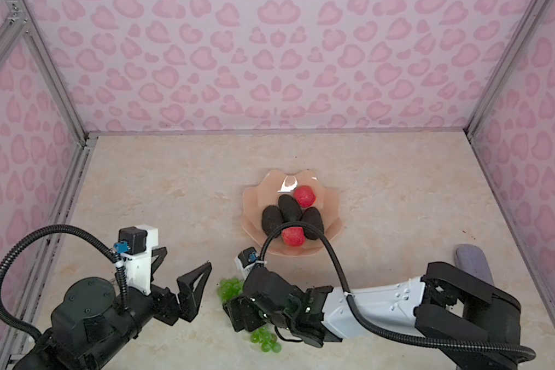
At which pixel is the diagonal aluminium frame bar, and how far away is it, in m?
(12, 21), 0.921 m
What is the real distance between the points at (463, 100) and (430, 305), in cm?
88.5
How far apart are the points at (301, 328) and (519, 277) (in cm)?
60.0
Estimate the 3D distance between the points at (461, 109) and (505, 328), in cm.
88.3
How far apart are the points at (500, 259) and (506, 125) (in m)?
0.385
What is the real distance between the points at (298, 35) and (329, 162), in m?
0.356
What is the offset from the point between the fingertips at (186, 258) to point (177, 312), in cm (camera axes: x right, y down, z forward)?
-0.1, 6.3, -7.4
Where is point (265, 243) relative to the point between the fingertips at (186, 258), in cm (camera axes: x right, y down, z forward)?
13.1, -0.1, 12.0
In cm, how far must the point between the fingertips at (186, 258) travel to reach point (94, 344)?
20.4
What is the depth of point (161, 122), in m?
1.249
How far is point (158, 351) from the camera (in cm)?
84.0
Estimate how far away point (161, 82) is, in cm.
113.0
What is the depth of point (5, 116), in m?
0.930
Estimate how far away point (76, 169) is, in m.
1.194
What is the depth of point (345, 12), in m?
0.988
